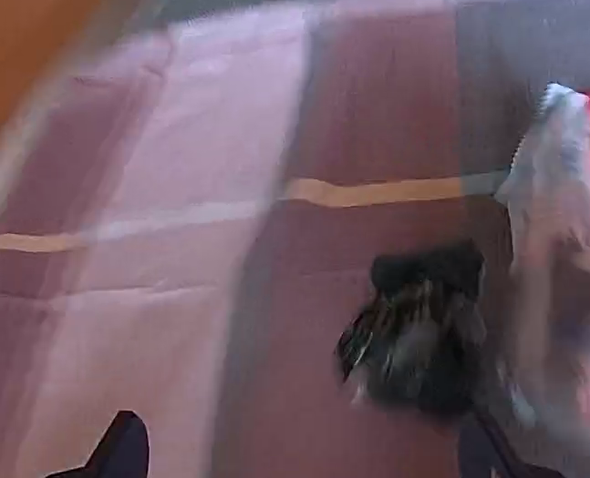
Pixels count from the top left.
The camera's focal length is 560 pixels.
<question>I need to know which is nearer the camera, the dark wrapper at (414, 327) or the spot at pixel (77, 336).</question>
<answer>Comparing the dark wrapper at (414, 327) with the spot at pixel (77, 336), the nearer to the camera is the dark wrapper at (414, 327).</answer>
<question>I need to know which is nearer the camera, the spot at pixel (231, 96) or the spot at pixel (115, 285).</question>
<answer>Comparing the spot at pixel (231, 96) with the spot at pixel (115, 285), the nearer to the camera is the spot at pixel (115, 285).</answer>
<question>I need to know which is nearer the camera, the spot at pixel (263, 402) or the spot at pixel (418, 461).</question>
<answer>Comparing the spot at pixel (263, 402) with the spot at pixel (418, 461), the nearer to the camera is the spot at pixel (418, 461).</answer>
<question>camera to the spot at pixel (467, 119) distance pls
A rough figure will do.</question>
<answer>The camera sees the spot at pixel (467, 119) at a depth of 325 mm.</answer>
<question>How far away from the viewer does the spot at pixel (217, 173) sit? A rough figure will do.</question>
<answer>The range from the camera to the spot at pixel (217, 173) is 370 mm.</answer>
